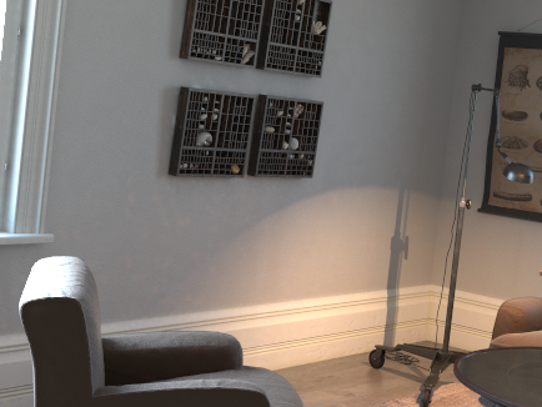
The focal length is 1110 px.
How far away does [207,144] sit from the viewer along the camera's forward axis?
5296 millimetres

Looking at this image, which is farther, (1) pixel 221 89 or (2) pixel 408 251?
(2) pixel 408 251

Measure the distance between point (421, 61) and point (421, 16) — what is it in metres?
0.27

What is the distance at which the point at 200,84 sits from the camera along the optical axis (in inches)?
208

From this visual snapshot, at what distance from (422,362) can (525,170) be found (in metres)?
1.78

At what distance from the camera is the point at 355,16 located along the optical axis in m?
6.12

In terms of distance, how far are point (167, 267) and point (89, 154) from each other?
0.75 m

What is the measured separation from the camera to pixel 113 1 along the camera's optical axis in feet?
15.8

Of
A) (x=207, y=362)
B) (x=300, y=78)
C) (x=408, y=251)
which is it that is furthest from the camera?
(x=408, y=251)

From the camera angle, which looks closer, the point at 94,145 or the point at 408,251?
the point at 94,145

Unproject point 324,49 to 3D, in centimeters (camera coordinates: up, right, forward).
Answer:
(82, 28, 585)

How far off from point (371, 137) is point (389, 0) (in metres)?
0.80

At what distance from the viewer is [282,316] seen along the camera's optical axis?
19.6 ft

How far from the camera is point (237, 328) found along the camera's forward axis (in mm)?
5692

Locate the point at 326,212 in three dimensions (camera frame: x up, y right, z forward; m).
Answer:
(-0.05, 0.31, 6.18)

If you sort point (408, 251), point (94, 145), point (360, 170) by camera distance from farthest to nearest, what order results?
point (408, 251) > point (360, 170) > point (94, 145)

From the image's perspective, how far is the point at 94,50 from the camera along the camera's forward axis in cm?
477

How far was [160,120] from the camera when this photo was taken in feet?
16.8

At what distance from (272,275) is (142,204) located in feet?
3.45

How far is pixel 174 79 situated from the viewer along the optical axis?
5.14m

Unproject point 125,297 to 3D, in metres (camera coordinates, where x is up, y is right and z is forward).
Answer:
(-0.42, -0.65, 5.12)

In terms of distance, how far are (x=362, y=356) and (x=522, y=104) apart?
181 centimetres

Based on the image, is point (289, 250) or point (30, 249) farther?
point (289, 250)
